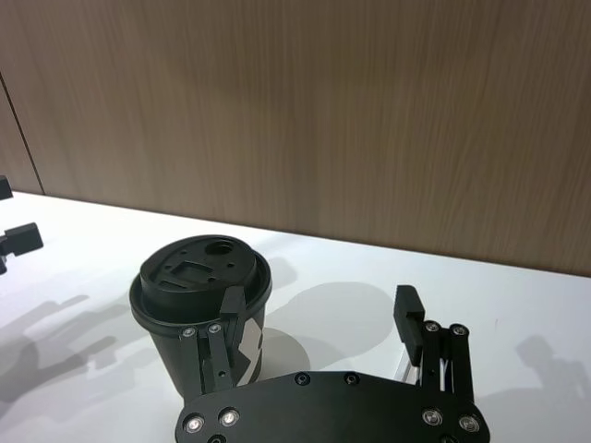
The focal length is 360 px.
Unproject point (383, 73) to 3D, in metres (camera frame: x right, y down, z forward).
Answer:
(0.085, -0.146, 0.357)

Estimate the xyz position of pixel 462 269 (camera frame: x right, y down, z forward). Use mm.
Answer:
(183, 54, 400)

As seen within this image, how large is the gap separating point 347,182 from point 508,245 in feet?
0.627

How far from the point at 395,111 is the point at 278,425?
33.6 centimetres

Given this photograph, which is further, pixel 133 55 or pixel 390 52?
pixel 133 55

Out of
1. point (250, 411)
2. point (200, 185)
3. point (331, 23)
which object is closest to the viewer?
point (250, 411)

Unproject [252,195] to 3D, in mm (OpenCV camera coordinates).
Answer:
(-58, -34, 475)

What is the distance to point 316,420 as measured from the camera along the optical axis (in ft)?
0.336

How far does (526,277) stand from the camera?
1.272ft

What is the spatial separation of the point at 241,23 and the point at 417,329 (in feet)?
1.171

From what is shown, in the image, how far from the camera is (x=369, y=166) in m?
0.407

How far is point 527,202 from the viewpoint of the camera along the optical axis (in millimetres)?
372

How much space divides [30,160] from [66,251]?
0.776 ft

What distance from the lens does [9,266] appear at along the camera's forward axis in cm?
42.5

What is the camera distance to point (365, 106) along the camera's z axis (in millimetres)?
378

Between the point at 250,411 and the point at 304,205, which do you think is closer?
the point at 250,411

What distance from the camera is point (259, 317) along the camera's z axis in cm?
22.8

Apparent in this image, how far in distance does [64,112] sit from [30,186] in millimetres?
188

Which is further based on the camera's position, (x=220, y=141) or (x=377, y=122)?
(x=220, y=141)

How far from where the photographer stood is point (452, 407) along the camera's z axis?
4.17 inches

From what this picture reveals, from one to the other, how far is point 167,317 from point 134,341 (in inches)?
5.51

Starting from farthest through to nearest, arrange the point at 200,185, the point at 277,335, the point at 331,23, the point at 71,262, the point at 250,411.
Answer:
the point at 200,185, the point at 71,262, the point at 331,23, the point at 277,335, the point at 250,411

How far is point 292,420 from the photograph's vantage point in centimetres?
10.3
